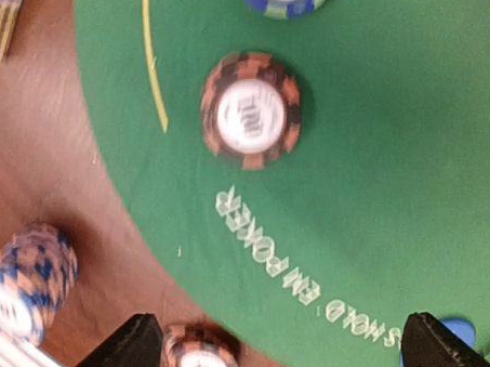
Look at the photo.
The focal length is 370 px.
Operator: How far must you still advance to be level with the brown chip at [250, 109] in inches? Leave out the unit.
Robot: 2.8
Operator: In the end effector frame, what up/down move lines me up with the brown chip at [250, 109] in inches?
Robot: 1.7 up
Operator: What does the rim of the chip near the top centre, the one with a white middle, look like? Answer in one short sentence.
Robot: Its rim alternates between dark and reddish-brown patches.
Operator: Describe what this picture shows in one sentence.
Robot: A blurry view from above shows round game chips on and around a green surface with white lettering, with two dark gripper fingers at the bottom corners.
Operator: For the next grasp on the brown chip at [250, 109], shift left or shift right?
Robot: left
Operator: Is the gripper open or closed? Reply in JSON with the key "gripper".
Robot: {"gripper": "open"}
